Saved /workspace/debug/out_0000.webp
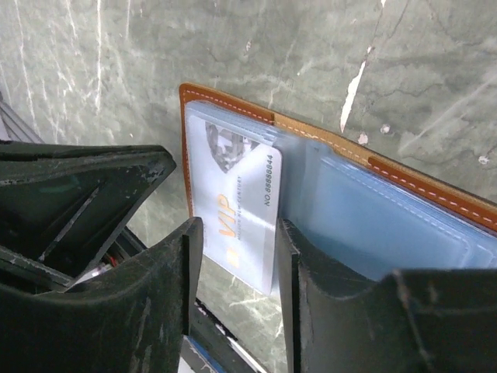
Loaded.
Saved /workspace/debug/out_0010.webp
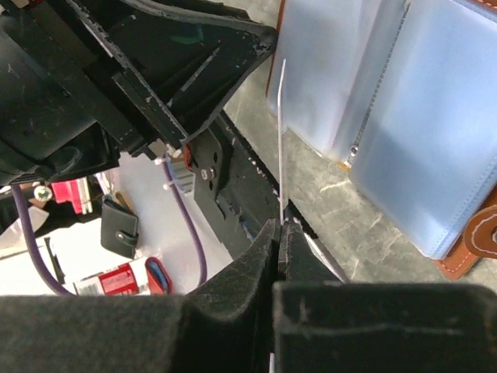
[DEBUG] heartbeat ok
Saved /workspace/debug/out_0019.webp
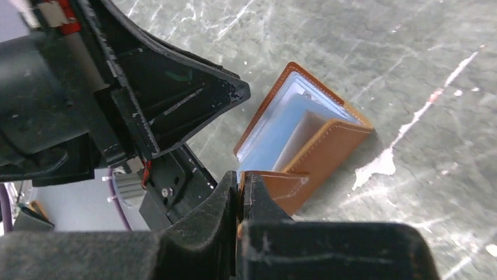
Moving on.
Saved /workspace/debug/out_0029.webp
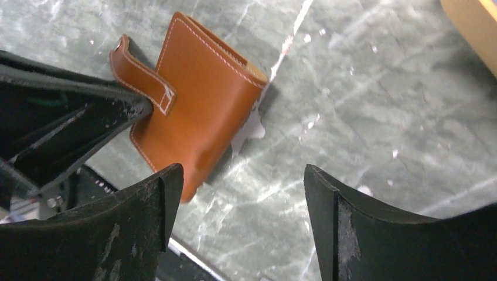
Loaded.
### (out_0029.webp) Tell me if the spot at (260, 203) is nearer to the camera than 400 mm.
Yes

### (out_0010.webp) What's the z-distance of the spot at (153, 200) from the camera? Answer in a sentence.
From where the picture was taken, the spot at (153, 200) is about 600 mm away.

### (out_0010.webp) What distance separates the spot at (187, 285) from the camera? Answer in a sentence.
The picture puts the spot at (187, 285) at a depth of 557 mm.

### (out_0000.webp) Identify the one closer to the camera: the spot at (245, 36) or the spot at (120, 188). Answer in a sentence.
In the depth comparison of the spot at (245, 36) and the spot at (120, 188), the closer one is the spot at (245, 36).

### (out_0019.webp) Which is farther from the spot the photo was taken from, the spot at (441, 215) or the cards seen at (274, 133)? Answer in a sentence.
Out of the spot at (441, 215) and the cards seen at (274, 133), the one further from the camera is the cards seen at (274, 133).

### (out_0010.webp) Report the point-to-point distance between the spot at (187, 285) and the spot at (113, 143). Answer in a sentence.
The 3D distance between the spot at (187, 285) and the spot at (113, 143) comes to 275 mm.

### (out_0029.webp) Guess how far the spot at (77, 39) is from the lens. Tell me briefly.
The scene depth at the spot at (77, 39) is 211 mm.

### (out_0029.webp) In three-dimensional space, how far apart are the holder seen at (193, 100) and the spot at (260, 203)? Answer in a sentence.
The straight-line distance between the holder seen at (193, 100) and the spot at (260, 203) is 88 mm.

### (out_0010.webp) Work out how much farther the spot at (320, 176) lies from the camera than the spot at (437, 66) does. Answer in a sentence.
Along the optical axis, the spot at (320, 176) is offset behind the spot at (437, 66) by 97 mm.

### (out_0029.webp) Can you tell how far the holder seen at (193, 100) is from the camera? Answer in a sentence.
The estimated depth of the holder seen at (193, 100) from the camera is 154 mm.

